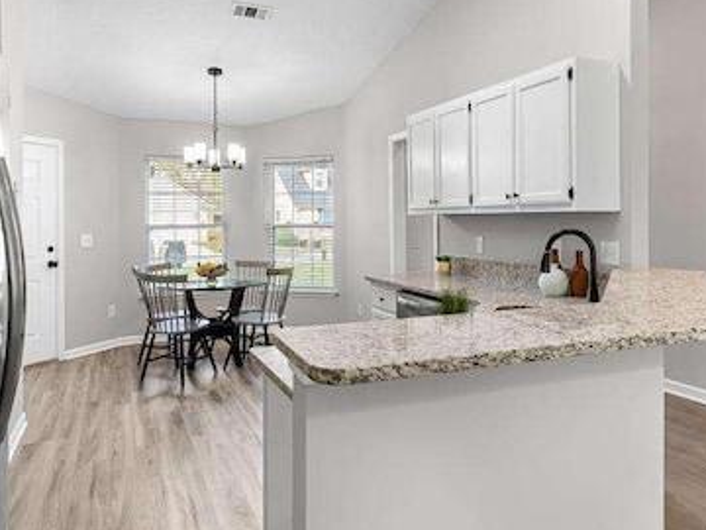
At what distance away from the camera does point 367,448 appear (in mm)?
1212

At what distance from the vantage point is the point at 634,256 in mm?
2657

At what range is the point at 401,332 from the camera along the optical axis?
1346mm

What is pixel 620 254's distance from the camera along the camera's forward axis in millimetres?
2697

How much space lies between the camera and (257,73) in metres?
5.40

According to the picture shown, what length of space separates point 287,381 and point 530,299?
6.11 ft

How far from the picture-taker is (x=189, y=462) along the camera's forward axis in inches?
130

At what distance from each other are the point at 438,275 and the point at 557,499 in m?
2.97

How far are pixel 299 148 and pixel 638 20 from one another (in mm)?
4715

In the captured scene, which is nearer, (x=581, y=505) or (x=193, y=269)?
(x=581, y=505)

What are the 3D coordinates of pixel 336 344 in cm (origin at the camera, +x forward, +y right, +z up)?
(122, -3, -16)

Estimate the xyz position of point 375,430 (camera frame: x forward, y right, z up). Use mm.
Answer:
(1217, 52, -342)

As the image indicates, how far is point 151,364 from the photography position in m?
5.65

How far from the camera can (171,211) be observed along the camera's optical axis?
22.6ft

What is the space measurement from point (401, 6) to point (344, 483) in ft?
13.3

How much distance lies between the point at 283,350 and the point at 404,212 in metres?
4.27

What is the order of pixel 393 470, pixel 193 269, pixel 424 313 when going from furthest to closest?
pixel 193 269 > pixel 424 313 > pixel 393 470

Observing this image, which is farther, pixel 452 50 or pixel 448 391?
pixel 452 50

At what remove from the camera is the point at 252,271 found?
6.96m

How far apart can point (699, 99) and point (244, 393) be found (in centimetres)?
398

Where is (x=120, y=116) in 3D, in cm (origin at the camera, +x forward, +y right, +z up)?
(656, -254, 165)

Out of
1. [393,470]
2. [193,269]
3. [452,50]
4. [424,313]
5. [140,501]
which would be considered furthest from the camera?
[193,269]

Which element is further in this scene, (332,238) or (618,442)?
(332,238)
